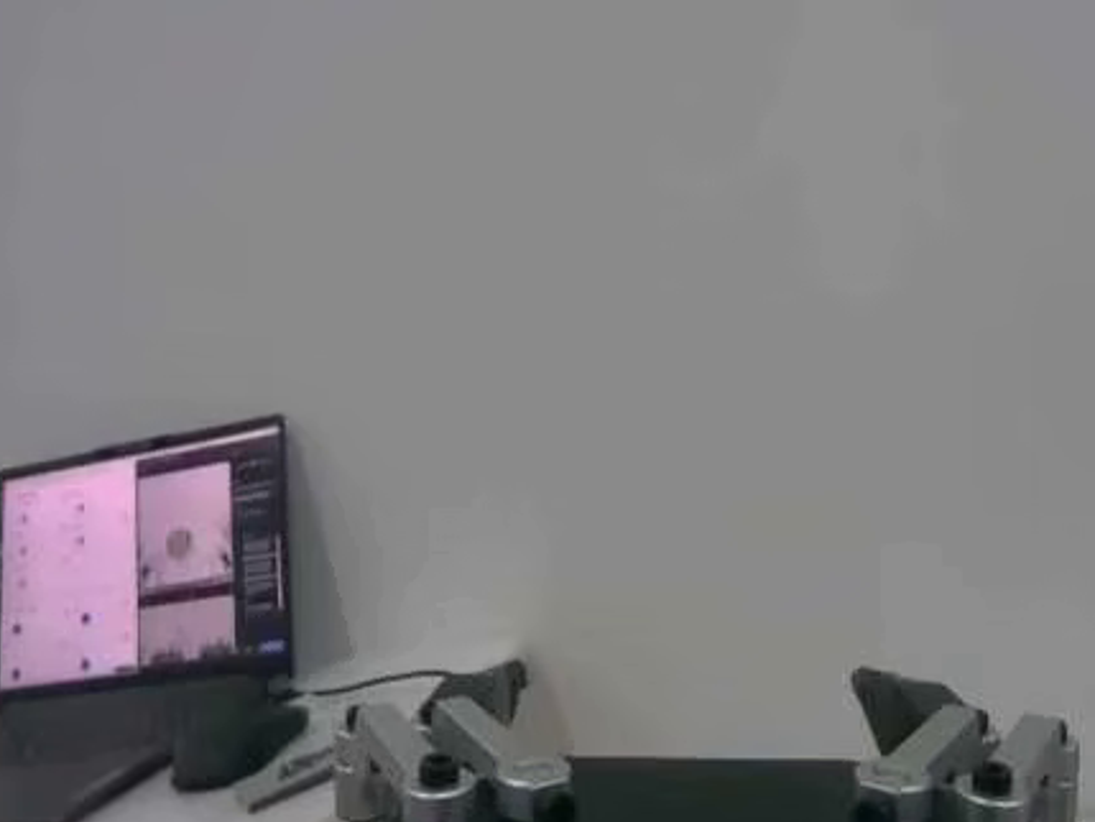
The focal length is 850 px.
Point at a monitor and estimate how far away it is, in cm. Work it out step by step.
Position in the image: (136, 527)
Edge pixels: (128, 446), (147, 680)
Span in pixels = √((147 − 128)² + (680 − 446)²) = 235 px
Actual span ≈ 24.3 cm
Depth = focal length × actual span / span in pixels = 850 × 24.3 / 235 = 87.9 cm
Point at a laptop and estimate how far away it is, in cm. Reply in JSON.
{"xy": [141, 606], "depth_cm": 84.0}
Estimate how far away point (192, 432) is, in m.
0.857
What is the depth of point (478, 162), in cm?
78.0
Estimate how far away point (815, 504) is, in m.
0.724
